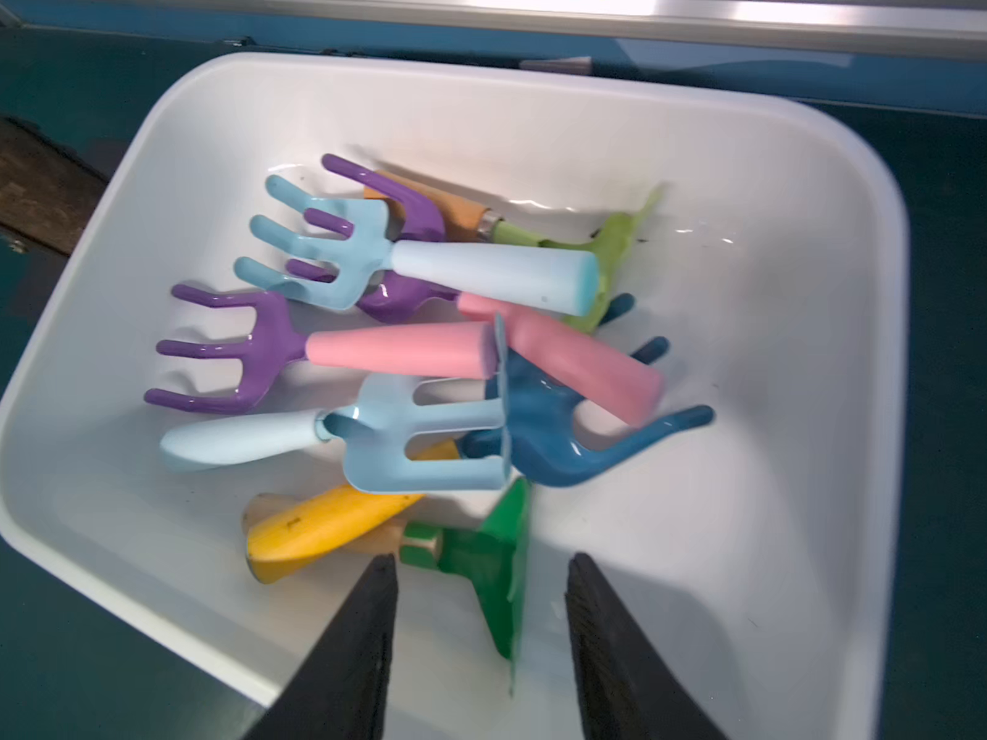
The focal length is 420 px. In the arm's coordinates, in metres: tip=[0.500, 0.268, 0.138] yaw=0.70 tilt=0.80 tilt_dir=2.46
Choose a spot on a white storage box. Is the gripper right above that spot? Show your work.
White storage box: pixel (737, 531)
Going straight down, the gripper lands at: (512, 551)
Offset right in the image: about 0.094 m
Offset up in the image: about 0.010 m
Image right, in the arm's axes = (cos(yaw), sin(yaw)) = (cos(0.70), sin(0.70)) = (0.765, 0.644)
Image up, in the arm's axes = (-sin(yaw), cos(yaw)) = (-0.644, 0.765)
Move = offset right * image right + offset up * image up = 0.094 * (0.765, 0.644) + 0.010 * (-0.644, 0.765) = (0.065, 0.068) m
New position = tip + move = (0.500, 0.268) + (0.065, 0.068) = (0.565, 0.336) m
Distance to move = sqrt(0.065^2 + 0.068^2) = 0.094 m
Lined up (within 0.02 m)? 0.094 >= 0.02, so no
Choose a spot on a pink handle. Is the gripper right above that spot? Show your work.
Pink handle: pixel (613, 379)
Going straight down, the gripper lands at: (512, 551)
Offset right in the image: about 0.047 m
Offset up in the image: about 0.066 m
Image right, in the arm's axes = (cos(yaw), sin(yaw)) = (cos(0.70), sin(0.70)) = (0.765, 0.644)
Image up, in the arm's axes = (-sin(yaw), cos(yaw)) = (-0.644, 0.765)
Move = offset right * image right + offset up * image up = 0.047 * (0.765, 0.644) + 0.066 * (-0.644, 0.765) = (-0.007, 0.081) m
New position = tip + move = (0.500, 0.268) + (-0.007, 0.081) = (0.493, 0.349) m
Distance to move = sqrt((-0.007)^2 + 0.081^2) = 0.081 m
Lined up (within 0.02 m)? 0.081 >= 0.02, so no
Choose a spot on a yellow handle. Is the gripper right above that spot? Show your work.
Yellow handle: pixel (296, 536)
Going straight down, the gripper lands at: (512, 551)
Offset right in the image: about -0.092 m
Offset up in the image: about 0.006 m
Image right, in the arm's axes = (cos(yaw), sin(yaw)) = (cos(0.70), sin(0.70)) = (0.765, 0.644)
Image up, in the arm's axes = (-sin(yaw), cos(yaw)) = (-0.644, 0.765)
Move = offset right * image right + offset up * image up = -0.092 * (0.765, 0.644) + 0.006 * (-0.644, 0.765) = (-0.074, -0.055) m
New position = tip + move = (0.500, 0.268) + (-0.074, -0.055) = (0.426, 0.213) m
Distance to move = sqrt((-0.074)^2 + (-0.055)^2) = 0.092 m
Lined up (within 0.02 m)? 0.092 >= 0.02, so no
